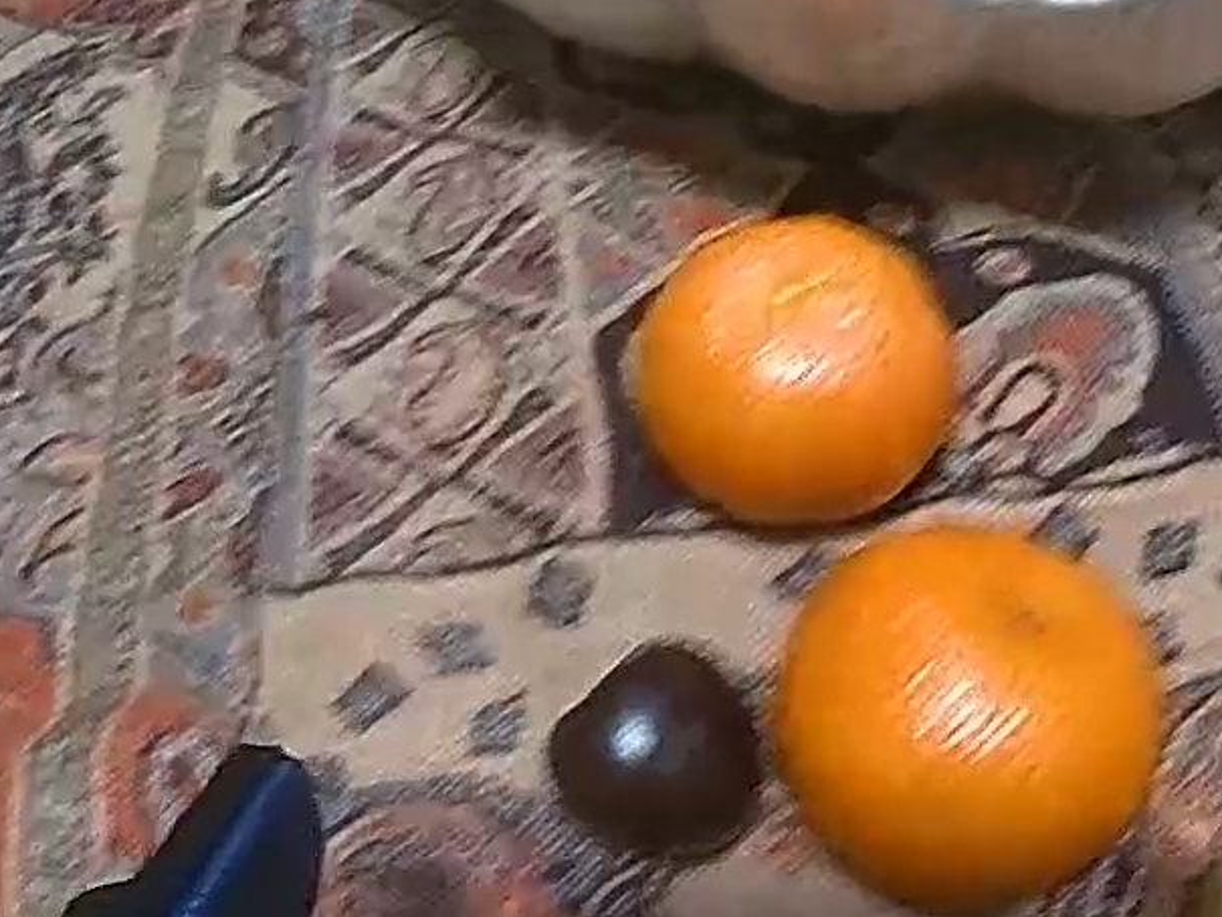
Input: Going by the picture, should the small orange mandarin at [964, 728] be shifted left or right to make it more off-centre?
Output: right
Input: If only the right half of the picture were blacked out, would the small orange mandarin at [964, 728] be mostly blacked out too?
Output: yes
